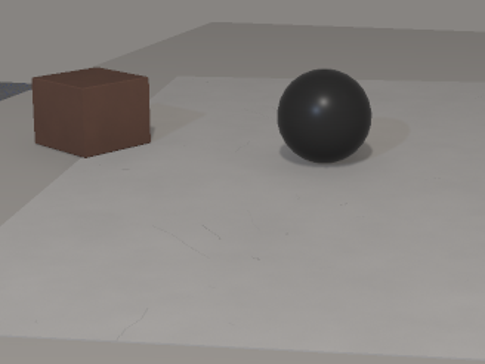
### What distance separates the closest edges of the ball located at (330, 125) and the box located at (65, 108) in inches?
4

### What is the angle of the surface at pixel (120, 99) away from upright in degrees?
0

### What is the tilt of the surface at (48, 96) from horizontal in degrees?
90

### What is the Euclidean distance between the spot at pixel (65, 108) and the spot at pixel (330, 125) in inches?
8

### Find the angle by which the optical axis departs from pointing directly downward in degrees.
74

